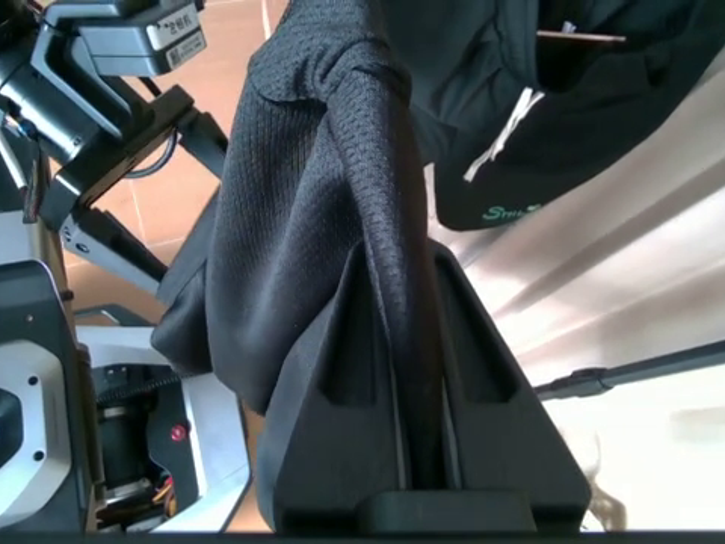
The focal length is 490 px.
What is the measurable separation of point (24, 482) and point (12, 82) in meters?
0.293

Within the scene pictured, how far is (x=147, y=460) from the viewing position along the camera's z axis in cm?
92.8

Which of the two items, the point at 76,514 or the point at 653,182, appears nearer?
the point at 76,514

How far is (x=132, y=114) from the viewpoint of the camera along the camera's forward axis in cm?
31.8

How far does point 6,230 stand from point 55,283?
58 millimetres

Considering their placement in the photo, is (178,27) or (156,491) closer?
(178,27)

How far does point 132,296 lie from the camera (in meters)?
1.178

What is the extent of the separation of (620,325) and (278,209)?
89.9 cm

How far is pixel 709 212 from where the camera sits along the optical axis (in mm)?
615

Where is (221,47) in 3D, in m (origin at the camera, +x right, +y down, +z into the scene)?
(-0.431, -0.683, 1.476)

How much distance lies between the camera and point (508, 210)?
78.2 centimetres

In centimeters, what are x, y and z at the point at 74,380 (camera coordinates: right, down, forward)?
(-25.5, 9.6, 42.7)

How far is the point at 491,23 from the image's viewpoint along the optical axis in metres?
0.445

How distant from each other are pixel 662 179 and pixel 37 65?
71.9cm

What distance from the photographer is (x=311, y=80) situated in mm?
119

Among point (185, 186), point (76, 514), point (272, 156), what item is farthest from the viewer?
point (185, 186)

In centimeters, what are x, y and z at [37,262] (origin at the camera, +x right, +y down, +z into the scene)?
(-28.1, -0.8, 41.6)

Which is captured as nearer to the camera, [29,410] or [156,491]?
[29,410]

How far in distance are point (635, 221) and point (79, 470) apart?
0.776m

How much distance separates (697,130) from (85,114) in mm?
658

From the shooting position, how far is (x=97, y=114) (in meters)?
0.305

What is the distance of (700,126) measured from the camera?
0.586 meters

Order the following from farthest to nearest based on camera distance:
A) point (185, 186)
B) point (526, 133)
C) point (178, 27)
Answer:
point (185, 186) → point (526, 133) → point (178, 27)
